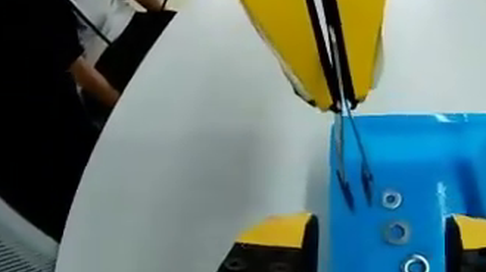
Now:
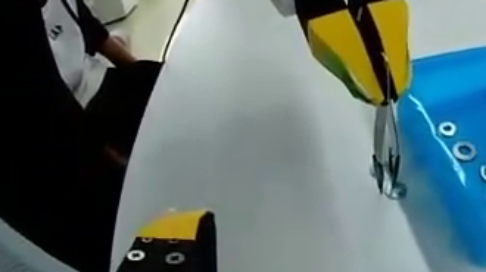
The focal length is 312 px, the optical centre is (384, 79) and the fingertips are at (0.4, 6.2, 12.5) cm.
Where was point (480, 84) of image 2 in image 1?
[453, 153]
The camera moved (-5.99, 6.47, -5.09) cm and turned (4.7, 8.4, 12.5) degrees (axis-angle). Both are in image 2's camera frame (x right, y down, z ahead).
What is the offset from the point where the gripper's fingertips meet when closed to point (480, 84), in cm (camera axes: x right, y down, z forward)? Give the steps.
In image 1: (453, 153)
Lens distortion: small
Corrected for the turn = (453, 153) rotated by (-4.7, -8.4, -12.5) degrees = (424, 166)
Parallax in y = 166 - 84 = 82 px
Pixels from centre = 166 - 79 = 87 px
Depth = (focal length * move down - pixels from centre * move ahead) / parallax = (312 * 6.47 - 87 * (-5.09)) / 82 = (2018.64 - (-442.83)) / 82 = 2461.47 / 82 = 30.0 cm
Right of the camera ~ 9.6 cm
Down from the camera ~ 0.5 cm
From the fingertips = (right, down, depth) - fingertips = (9.6, 0.5, 30.0) - (0.4, 6.2, 12.5) = (9.2, -5.7, 17.5) cm
If I closed now, would that point be between the fingertips? no
